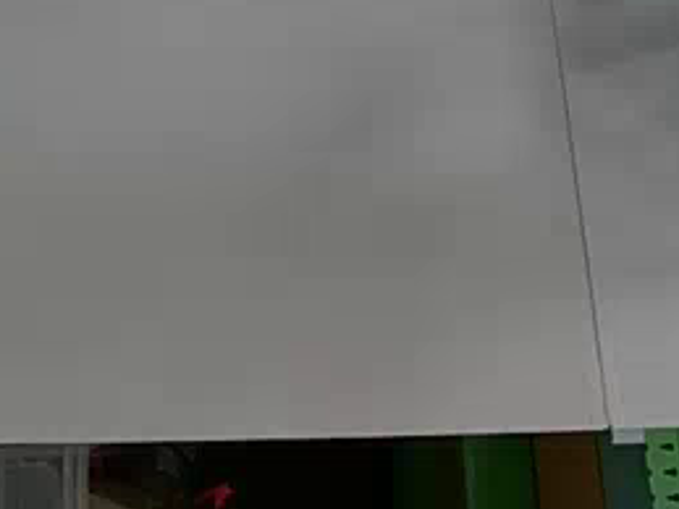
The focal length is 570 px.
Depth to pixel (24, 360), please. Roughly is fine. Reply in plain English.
Pixel (24, 360) sits 392 millimeters from the camera.
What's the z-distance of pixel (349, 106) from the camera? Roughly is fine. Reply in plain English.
Seen from the camera, pixel (349, 106) lies at a depth of 437 millimeters.
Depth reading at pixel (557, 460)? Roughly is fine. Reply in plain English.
The distance from the camera to pixel (557, 460) is 463 millimeters.
